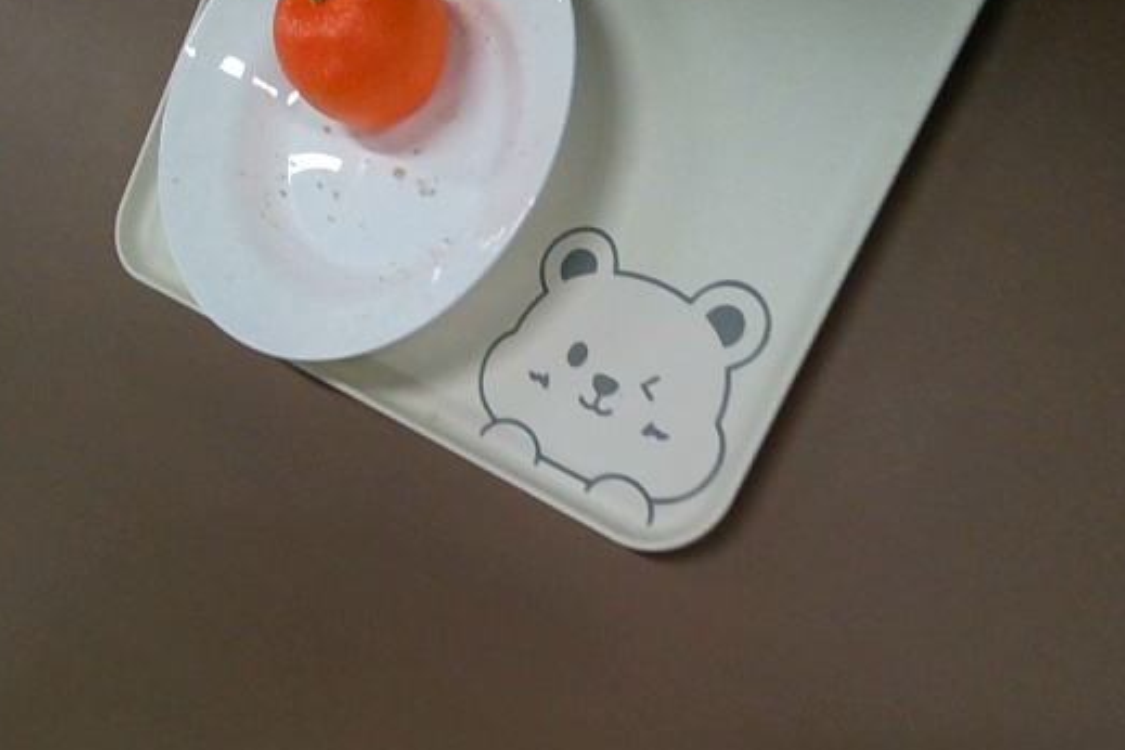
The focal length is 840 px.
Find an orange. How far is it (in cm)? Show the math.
Position in the image: (358, 31)
Edges: (276, 49), (445, 49)
Size in pixels = 445 − 276 = 169 px
Real size ≈ 7.2 cm
Depth = focal length × real size ÷ size in pixels = 840 × 7.2 ÷ 169 = 35.8 cm
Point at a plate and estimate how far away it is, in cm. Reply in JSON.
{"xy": [326, 239], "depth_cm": 40.9}
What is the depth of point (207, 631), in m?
0.426
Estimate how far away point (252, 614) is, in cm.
41.4
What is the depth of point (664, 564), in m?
0.333
